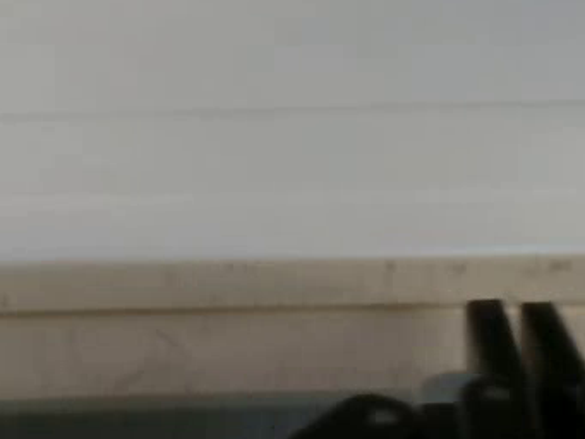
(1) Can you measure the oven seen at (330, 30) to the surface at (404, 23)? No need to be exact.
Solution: 1 inch
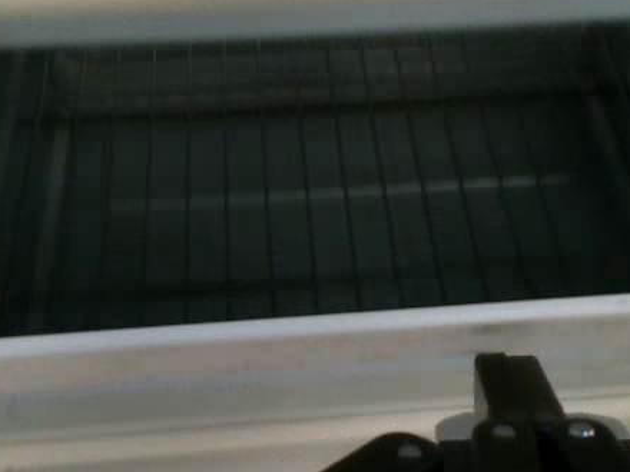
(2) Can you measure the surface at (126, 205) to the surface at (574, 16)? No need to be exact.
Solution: 14 inches
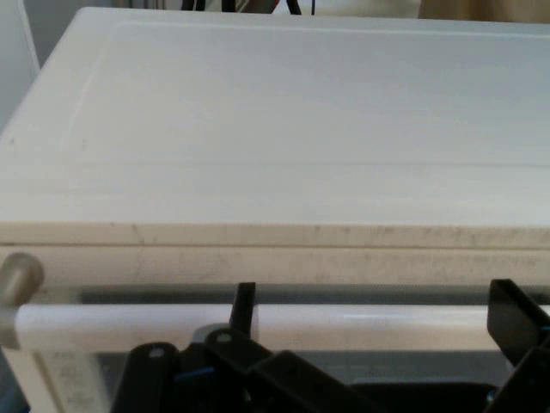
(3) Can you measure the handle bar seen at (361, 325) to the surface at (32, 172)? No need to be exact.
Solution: 8 inches
